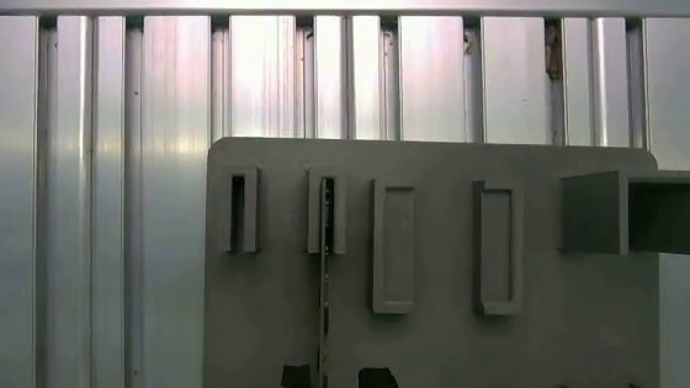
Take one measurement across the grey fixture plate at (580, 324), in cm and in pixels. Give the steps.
True size ≈ 20.6 cm
Opposite edges: (205, 308), (657, 317)
Apparent size = √((657 - 205)² + (317 - 308)²) = 452 px
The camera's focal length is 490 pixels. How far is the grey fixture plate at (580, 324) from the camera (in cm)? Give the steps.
Depth = focal length × true size / apparent size = 490 × 20.6 / 452 = 22.3 cm
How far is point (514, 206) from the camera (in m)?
0.210
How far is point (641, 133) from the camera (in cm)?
23.3
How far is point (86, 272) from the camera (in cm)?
22.2
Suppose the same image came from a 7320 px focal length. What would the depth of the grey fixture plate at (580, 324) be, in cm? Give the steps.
Depth = focal length × true size / apparent size = 7320 × 20.6 / 452 = 333.6 cm
